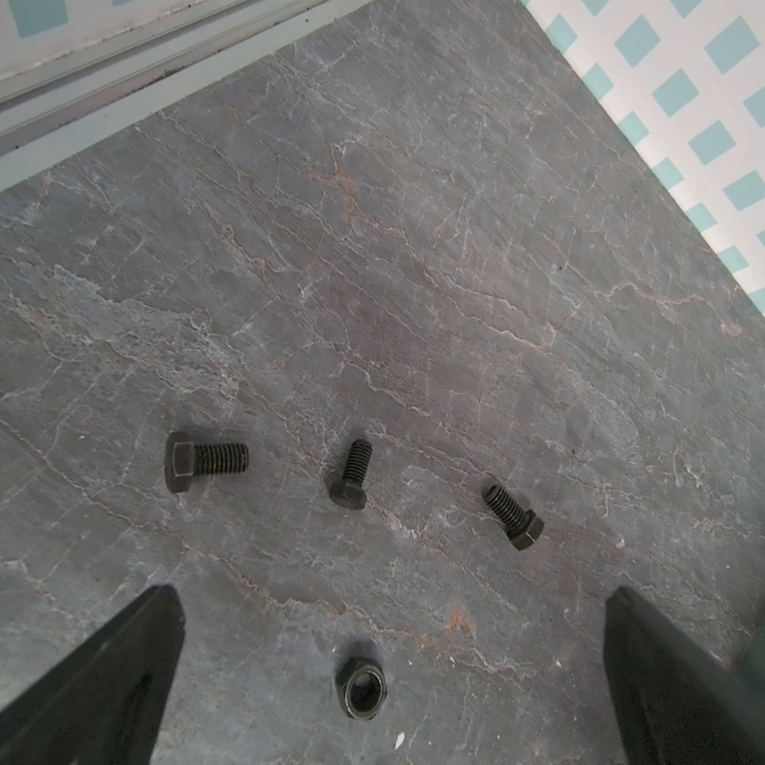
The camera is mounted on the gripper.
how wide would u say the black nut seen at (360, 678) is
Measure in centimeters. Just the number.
2.3
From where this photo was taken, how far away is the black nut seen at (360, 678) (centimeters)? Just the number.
20.5
